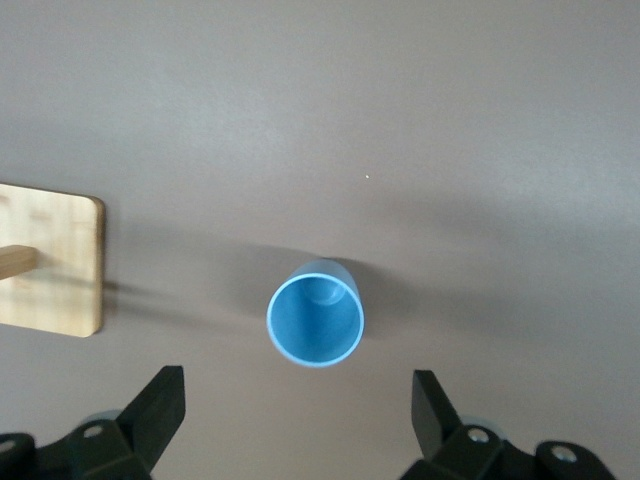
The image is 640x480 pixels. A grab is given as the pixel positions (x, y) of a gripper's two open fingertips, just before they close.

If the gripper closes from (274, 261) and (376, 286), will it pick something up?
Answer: No

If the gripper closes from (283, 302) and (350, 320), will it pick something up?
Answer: No

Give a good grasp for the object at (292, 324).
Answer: [[266, 300], [368, 323]]

